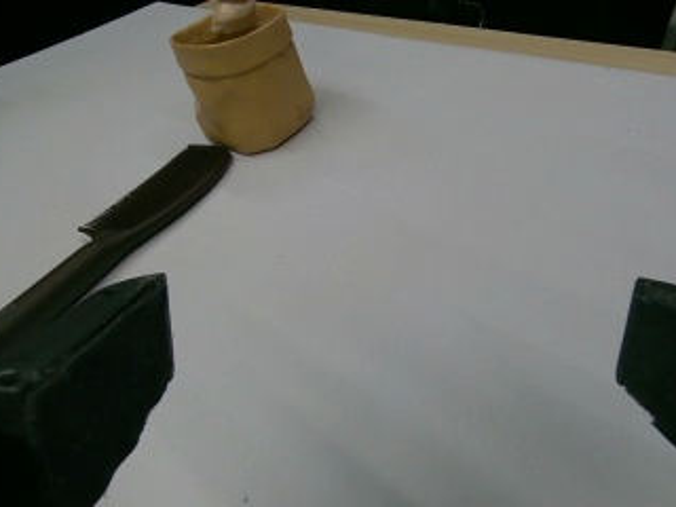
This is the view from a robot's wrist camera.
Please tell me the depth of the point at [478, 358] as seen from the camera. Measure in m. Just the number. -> 0.184
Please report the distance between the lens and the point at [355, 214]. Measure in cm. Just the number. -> 26.0
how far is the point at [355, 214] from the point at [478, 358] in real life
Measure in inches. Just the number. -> 4.3
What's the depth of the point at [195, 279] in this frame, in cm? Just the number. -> 24.4
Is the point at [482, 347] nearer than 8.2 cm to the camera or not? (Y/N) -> N
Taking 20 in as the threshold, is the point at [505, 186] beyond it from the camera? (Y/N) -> N
